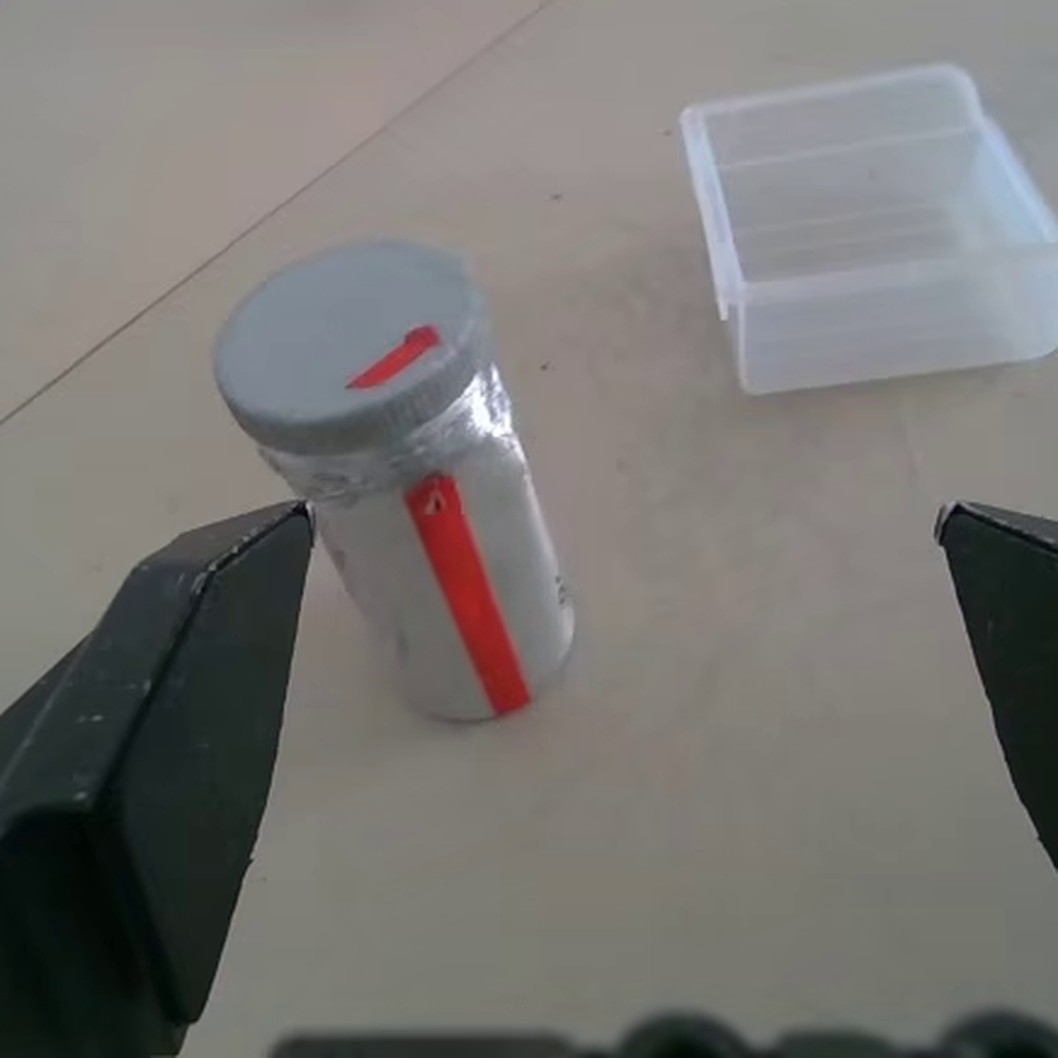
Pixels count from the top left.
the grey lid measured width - 4.8 centimeters
